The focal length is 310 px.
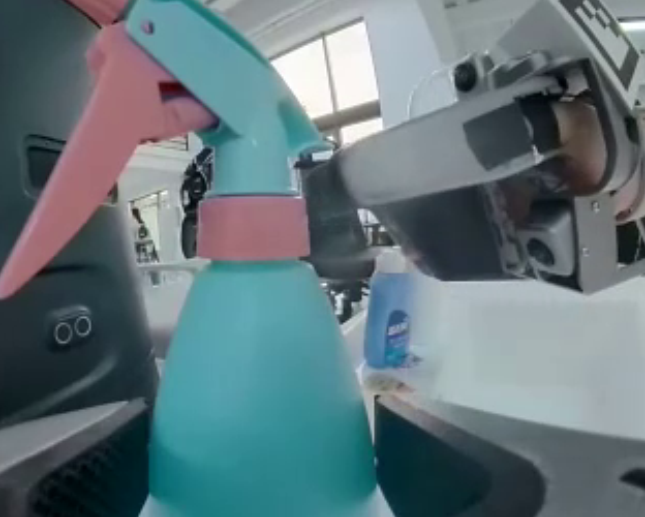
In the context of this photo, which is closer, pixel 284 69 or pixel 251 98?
pixel 251 98

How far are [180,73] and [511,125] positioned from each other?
108 mm

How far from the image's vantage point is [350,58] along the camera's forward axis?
15.600ft

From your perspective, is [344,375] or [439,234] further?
[439,234]

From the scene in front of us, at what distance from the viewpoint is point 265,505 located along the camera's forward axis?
6.8 centimetres

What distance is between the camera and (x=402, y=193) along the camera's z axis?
104mm

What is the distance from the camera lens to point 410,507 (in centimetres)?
7.2

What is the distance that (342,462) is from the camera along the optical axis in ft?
0.255

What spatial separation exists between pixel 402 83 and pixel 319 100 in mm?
1556

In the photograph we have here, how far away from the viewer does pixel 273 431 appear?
70mm

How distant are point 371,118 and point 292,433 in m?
5.358

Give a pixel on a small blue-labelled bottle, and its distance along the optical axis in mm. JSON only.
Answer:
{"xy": [395, 323], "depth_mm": 297}

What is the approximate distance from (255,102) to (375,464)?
11.3 cm

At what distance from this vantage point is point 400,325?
30.0 centimetres

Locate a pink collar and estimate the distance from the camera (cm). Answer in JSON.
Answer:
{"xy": [247, 226], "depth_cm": 7.9}

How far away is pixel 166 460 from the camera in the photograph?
0.070 metres

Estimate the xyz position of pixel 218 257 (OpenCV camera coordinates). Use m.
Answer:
(-0.027, 0.000, 0.079)

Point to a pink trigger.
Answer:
[79, 183]

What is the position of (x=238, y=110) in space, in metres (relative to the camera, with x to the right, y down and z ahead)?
(-0.022, -0.041, 0.079)

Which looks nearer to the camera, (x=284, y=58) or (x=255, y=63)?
(x=255, y=63)
